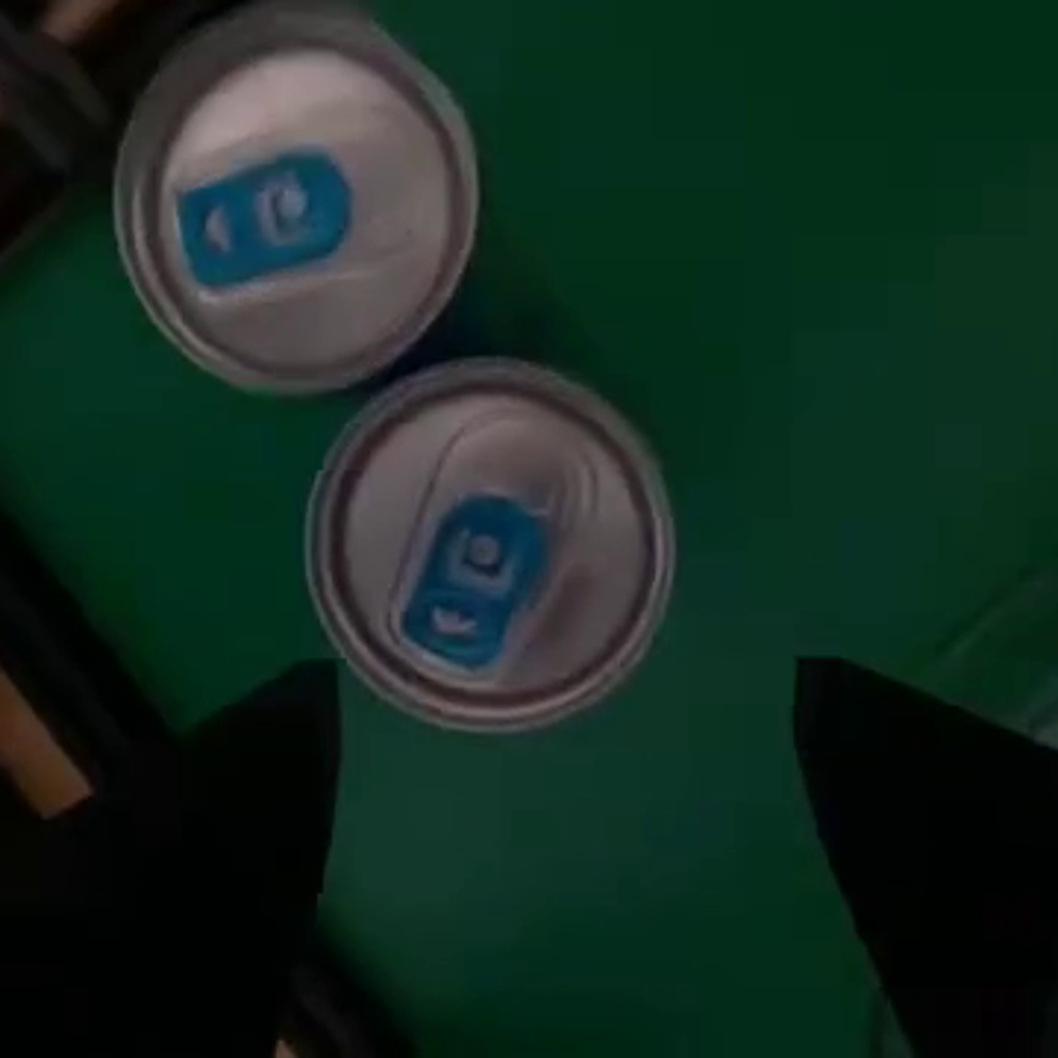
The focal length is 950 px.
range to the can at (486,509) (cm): 13.1
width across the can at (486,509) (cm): 5.2
